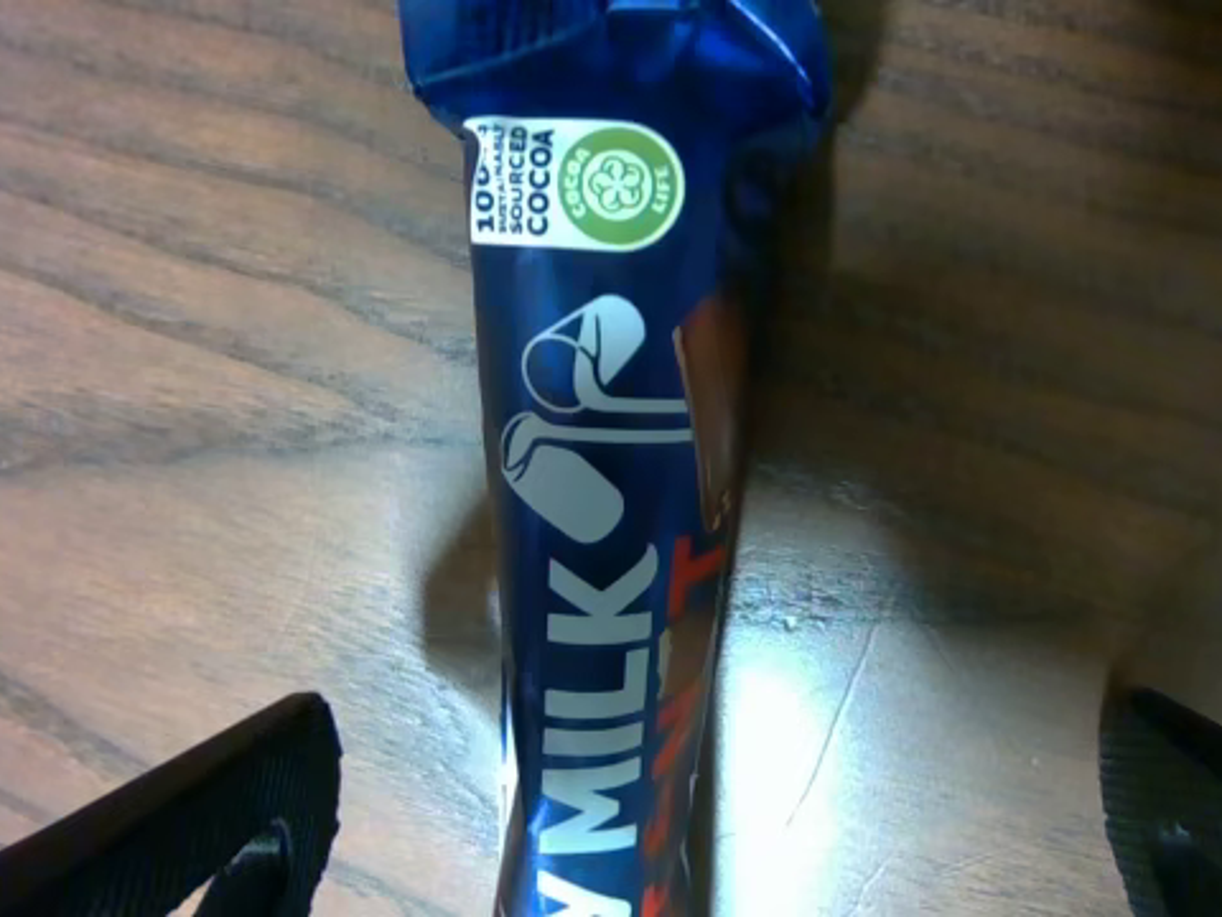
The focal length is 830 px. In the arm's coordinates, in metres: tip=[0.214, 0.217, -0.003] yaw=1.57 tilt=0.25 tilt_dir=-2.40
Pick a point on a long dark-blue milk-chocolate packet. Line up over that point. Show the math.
Long dark-blue milk-chocolate packet: pixel (632, 110)
Where the gripper would land: (706, 758)
Gap right in the picture: about -0.003 m
Gap up in the picture: about 0.067 m
Picture right, in the arm's axes = (cos(yaw), sin(yaw)) = (cos(1.57), sin(1.57)) = (0.001, 1.000)
Picture up, in the arm's axes = (-sin(yaw), cos(yaw)) = (-1.000, 0.001)
Move = gap right * picture right + gap up * picture up = -0.003 * (0.001, 1.000) + 0.067 * (-1.000, 0.001) = (-0.067, -0.003) m
Goal = tip + move = (0.214, 0.217) + (-0.067, -0.003) = (0.147, 0.214) m
Length of the move = sqrt((-0.067)^2 + (-0.003)^2) = 0.067 m
Already lined up (within 0.02 m)? 0.067 >= 0.02, so no
